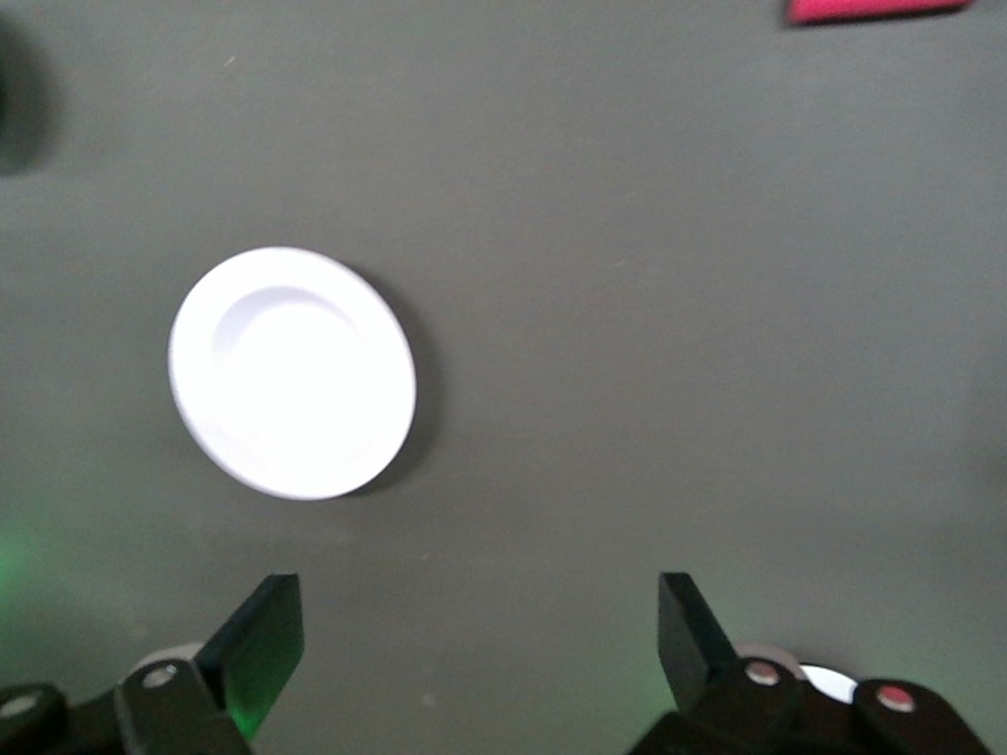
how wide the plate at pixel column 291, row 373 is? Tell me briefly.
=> The width of the plate at pixel column 291, row 373 is 217 mm.
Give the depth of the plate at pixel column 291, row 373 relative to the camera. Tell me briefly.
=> The plate at pixel column 291, row 373 is at a depth of 540 mm.
